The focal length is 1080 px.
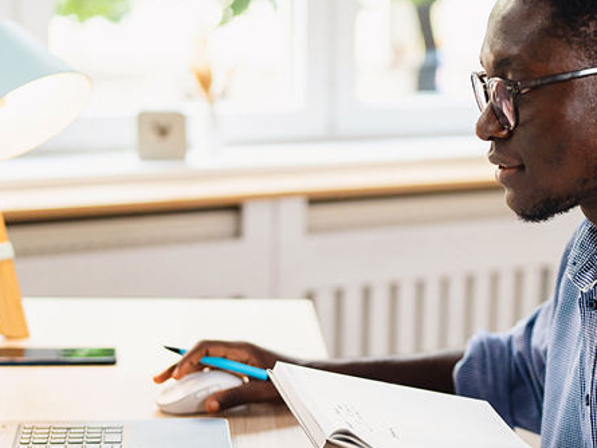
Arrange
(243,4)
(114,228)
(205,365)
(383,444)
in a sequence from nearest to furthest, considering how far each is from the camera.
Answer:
(383,444) < (205,365) < (114,228) < (243,4)

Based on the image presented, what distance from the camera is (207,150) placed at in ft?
7.81

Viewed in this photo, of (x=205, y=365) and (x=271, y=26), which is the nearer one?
(x=205, y=365)

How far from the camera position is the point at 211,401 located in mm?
1215

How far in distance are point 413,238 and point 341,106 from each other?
0.44 metres

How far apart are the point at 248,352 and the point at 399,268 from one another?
43.4 inches

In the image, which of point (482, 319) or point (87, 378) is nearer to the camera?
point (87, 378)

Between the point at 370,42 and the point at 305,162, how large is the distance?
0.47 metres

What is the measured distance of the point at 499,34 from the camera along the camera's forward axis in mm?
1068

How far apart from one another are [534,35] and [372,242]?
52.5 inches

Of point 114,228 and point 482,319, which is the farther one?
point 482,319

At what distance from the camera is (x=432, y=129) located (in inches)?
109

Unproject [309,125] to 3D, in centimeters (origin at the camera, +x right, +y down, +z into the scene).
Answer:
(3, -24, 263)

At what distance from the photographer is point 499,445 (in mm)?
1088

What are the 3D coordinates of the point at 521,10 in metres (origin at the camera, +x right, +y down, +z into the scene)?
(0.21, -0.20, 1.05)

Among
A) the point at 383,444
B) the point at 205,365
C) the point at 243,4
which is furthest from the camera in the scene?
the point at 243,4

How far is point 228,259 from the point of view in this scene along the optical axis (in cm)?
220

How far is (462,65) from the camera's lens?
2.81 meters

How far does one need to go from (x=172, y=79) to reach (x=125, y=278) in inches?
23.1

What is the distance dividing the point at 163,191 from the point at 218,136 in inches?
11.5

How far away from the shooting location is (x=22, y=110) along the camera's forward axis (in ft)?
4.48

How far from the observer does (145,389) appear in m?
1.29

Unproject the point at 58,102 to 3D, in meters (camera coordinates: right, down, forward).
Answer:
(-0.31, -0.15, 1.37)
